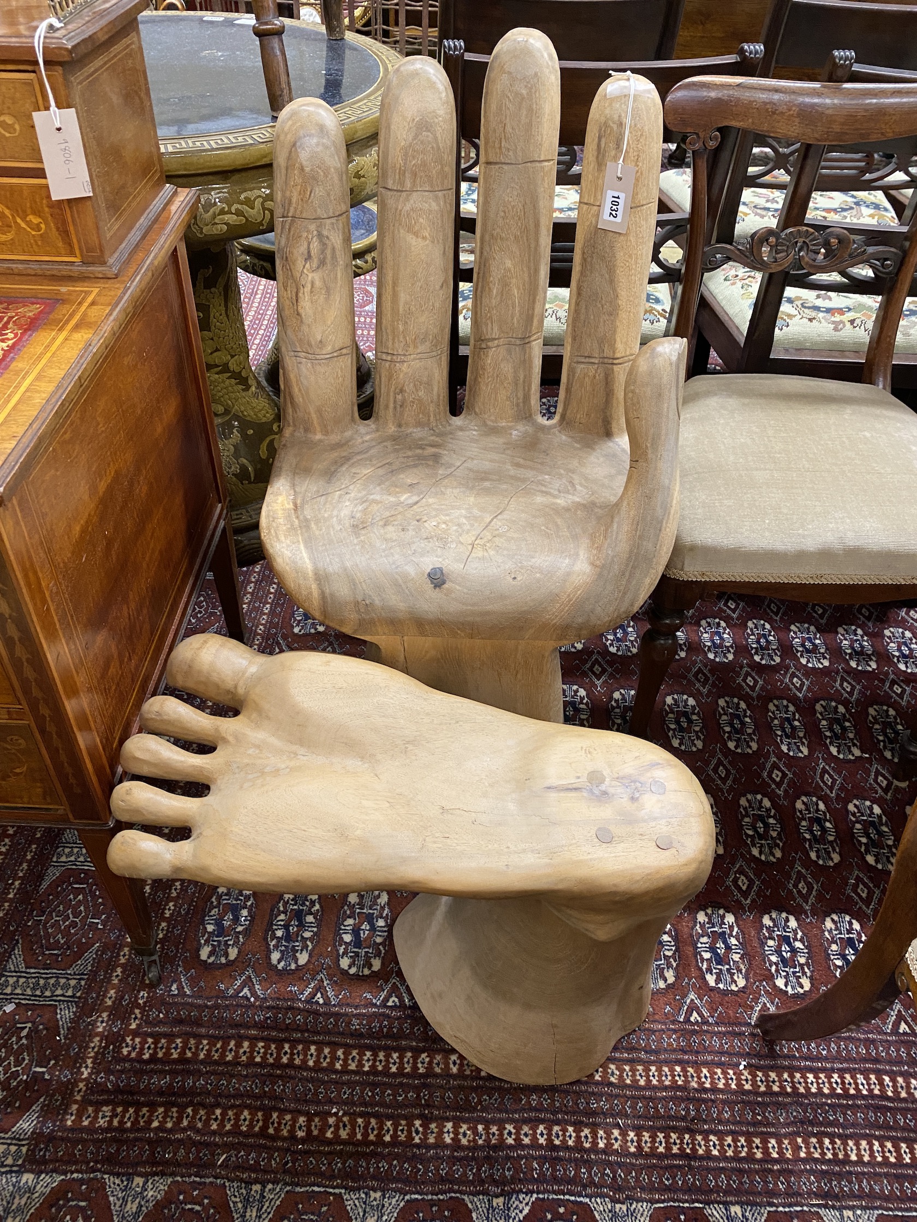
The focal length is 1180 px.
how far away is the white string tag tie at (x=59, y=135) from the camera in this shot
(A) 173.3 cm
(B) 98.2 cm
B
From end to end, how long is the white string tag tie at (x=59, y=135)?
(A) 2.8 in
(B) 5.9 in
B
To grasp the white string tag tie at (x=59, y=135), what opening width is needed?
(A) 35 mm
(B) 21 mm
A
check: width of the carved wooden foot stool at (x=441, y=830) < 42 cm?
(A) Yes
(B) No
A
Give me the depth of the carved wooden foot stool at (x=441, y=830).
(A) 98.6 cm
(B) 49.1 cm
A
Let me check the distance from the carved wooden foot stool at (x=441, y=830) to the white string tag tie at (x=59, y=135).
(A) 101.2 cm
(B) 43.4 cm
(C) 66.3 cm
C
